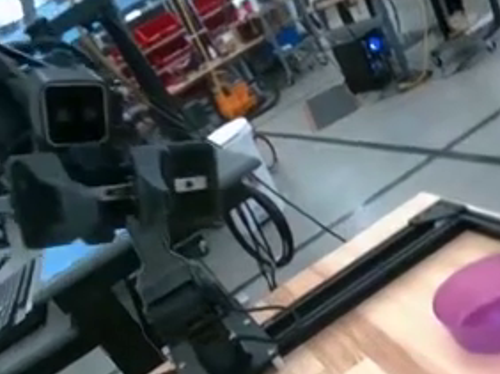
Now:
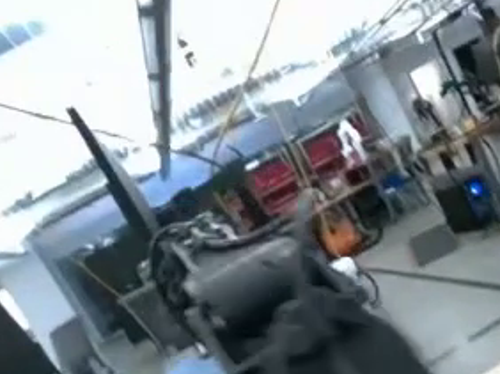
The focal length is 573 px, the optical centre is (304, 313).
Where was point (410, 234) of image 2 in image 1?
[307, 96]
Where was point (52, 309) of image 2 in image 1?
out of view
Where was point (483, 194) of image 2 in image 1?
[381, 50]
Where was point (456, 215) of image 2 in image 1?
[354, 73]
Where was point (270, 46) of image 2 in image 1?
out of view
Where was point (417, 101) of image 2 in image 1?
out of view
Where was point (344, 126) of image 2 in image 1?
out of view
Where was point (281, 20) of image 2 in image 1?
out of view
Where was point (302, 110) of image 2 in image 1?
out of view
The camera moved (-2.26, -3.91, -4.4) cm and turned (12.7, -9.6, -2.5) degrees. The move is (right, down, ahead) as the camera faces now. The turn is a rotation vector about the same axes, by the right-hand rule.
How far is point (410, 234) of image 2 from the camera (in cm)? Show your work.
In image 1: (307, 96)
Lens distortion: small
Corrected for the turn = (307, 96) rotated by (-12.7, 9.6, 2.5) degrees = (408, 232)
Parallax in x = 408 - 410 = -2 px, too small to triangulate
Depth by eye ≈ 622.9 cm
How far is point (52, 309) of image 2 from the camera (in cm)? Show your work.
In image 1: out of view, so can't triangulate
Depth by eye ≈ 499.2 cm
